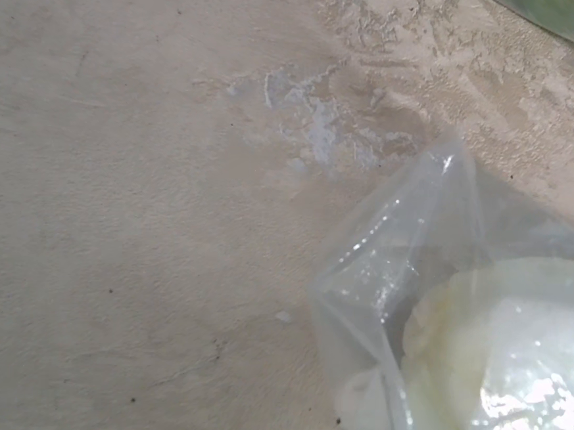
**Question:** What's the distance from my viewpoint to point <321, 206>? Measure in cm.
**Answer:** Its depth is about 17cm.

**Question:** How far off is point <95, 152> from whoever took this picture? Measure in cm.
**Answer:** Estimated at 16cm.

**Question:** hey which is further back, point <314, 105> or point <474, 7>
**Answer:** Point <474, 7>, by depth.

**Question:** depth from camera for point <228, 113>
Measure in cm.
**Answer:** 17cm from the camera.

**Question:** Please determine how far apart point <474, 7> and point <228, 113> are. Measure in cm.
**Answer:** I'd say 13cm.

